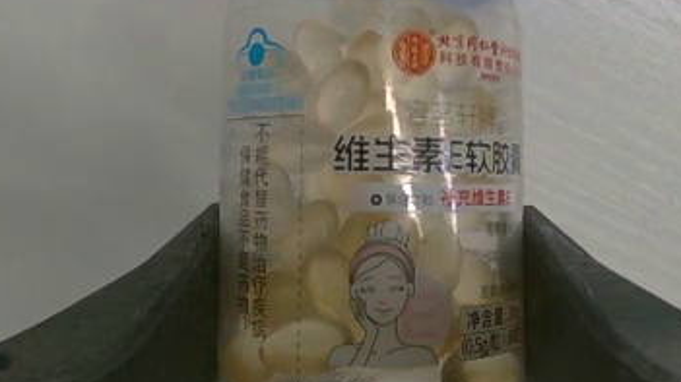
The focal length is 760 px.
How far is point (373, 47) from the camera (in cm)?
10.9
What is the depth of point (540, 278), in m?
0.116
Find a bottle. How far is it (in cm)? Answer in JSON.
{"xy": [371, 282], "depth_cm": 10.5}
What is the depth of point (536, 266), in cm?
11.8
